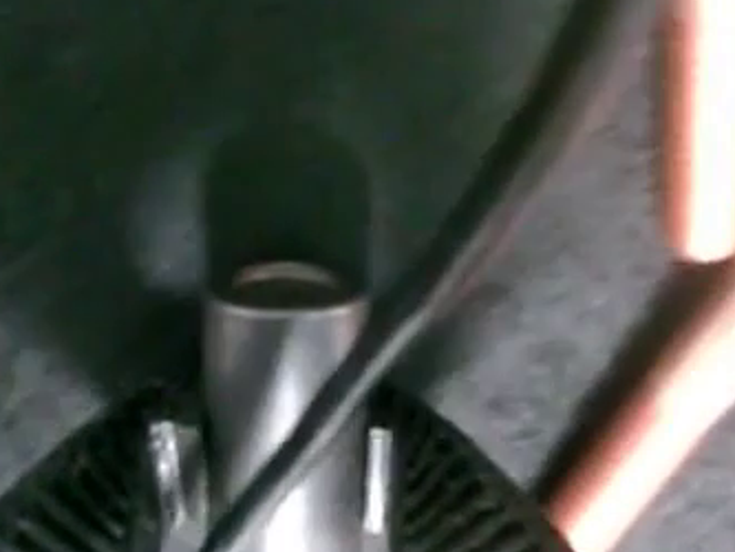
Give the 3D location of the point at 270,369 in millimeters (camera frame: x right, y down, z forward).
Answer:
(-10, 10, 107)

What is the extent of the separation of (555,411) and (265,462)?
0.115 ft

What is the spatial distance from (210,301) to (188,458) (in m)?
0.02

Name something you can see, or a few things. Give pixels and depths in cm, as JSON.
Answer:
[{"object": "sleeve", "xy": [285, 354], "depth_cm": 10.6}]

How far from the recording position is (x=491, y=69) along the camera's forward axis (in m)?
0.10

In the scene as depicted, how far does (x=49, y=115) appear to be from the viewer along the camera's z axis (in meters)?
0.10

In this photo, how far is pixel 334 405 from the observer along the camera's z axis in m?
0.11

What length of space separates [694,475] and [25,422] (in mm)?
81

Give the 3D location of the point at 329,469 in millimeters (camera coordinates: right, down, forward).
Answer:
(-4, 22, 115)

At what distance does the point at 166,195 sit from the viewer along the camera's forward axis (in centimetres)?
10.7

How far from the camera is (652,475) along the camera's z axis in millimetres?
120

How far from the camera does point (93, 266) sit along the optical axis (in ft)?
0.36

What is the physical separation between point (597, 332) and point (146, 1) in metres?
0.06

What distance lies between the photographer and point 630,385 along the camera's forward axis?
0.12 metres

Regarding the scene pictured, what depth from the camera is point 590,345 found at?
11.7 cm
